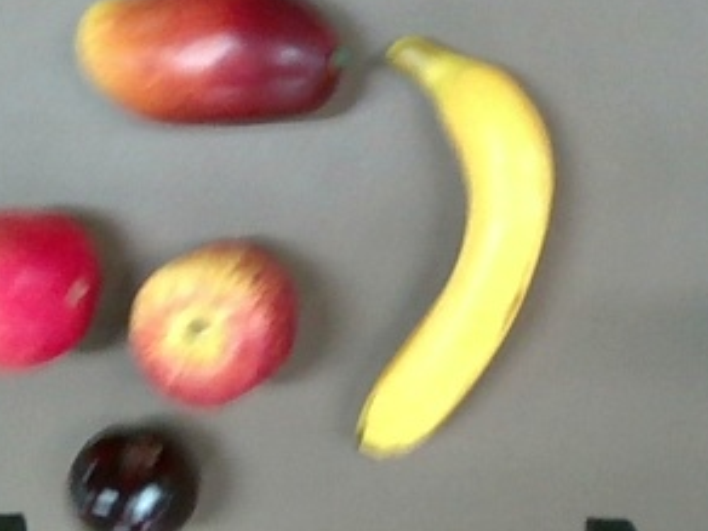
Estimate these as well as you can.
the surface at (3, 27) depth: 46.9 centimetres
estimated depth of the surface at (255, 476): 48.3 centimetres
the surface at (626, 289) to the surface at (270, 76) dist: 19.0 centimetres
